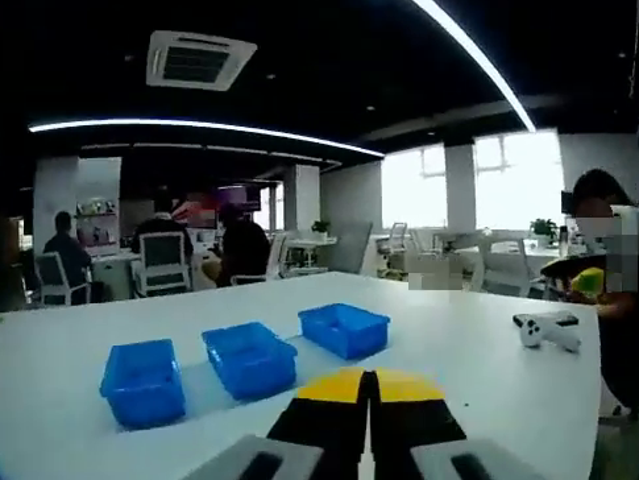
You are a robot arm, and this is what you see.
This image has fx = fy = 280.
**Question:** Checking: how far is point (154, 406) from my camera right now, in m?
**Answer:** Roughly 0.264m.

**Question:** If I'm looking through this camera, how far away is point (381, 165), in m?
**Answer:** 5.687m or so.

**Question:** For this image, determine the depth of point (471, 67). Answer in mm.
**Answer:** Its depth is about 2394mm.

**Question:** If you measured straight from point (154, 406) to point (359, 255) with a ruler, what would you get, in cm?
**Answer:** Roughly 146.4cm.

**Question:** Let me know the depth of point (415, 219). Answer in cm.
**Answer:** Point (415, 219) sits about 519.2cm away.

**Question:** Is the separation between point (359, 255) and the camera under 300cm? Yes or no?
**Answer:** yes

